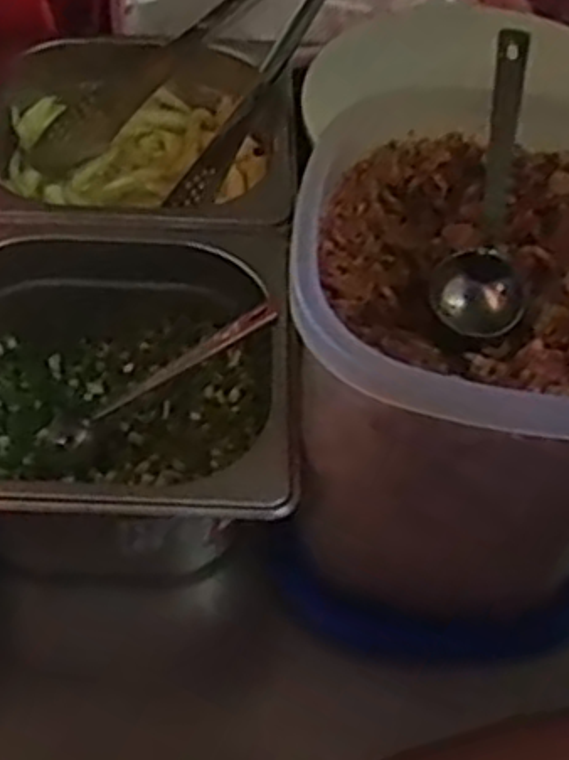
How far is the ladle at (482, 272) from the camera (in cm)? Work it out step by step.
Endpoints: (499, 31), (496, 341)
Physical span ≈ 12.7 cm
Span in pixels = √((499 - 496)² + (341 - 31)²) = 310 px
Focal length ≈ 1010 px
Depth = focal length × physical span / span in pixels = 1010 × 12.7 / 310 = 41.4 cm
